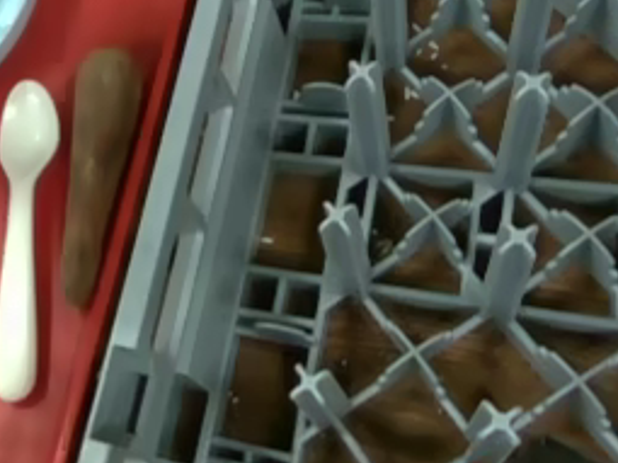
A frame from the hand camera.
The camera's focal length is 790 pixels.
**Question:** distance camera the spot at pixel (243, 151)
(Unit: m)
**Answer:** 0.322 m

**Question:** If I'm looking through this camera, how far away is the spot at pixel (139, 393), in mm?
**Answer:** 261 mm

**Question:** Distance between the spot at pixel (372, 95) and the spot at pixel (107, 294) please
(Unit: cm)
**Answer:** 14.6 cm

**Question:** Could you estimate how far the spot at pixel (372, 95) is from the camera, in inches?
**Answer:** 11.0 in

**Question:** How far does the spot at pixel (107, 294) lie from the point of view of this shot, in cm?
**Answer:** 34.1 cm

